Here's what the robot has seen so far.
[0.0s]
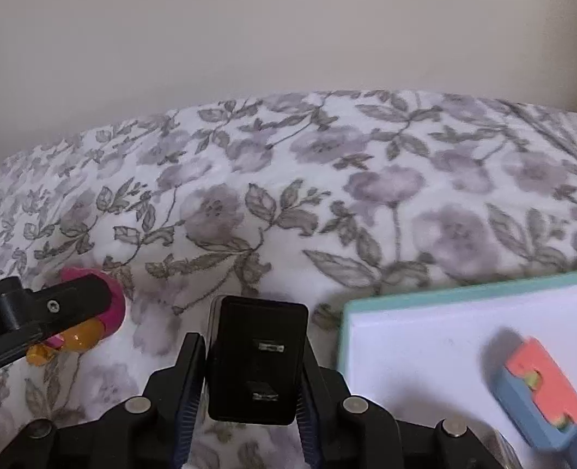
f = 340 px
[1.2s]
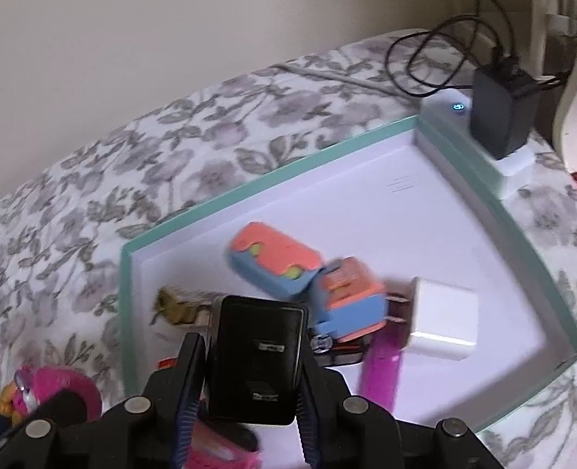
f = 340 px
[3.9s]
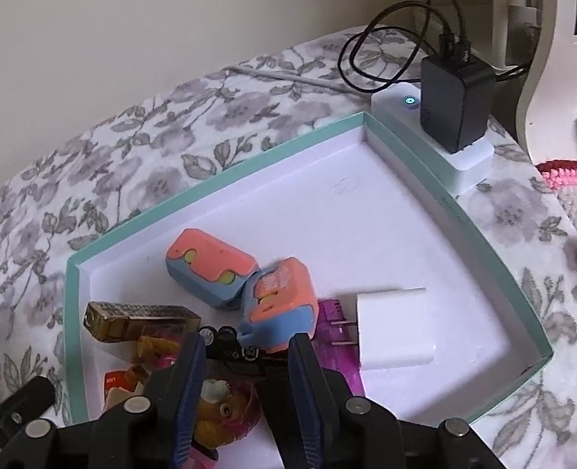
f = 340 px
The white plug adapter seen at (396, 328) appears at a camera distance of 16cm.
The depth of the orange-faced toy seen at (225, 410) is 15cm.
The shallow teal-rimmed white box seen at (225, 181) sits 26cm from the camera.
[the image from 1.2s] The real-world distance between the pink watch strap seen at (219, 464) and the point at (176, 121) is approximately 40cm.
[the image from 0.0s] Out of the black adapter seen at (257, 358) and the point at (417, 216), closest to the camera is the black adapter seen at (257, 358).
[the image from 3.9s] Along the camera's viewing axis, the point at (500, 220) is 21cm out.
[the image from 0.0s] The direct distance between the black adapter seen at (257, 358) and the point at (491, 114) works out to 36cm.
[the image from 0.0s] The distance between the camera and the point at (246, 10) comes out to 33cm.
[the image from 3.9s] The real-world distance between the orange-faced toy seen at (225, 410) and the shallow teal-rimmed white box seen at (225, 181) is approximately 17cm.
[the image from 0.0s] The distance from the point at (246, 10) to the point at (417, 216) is 30cm.
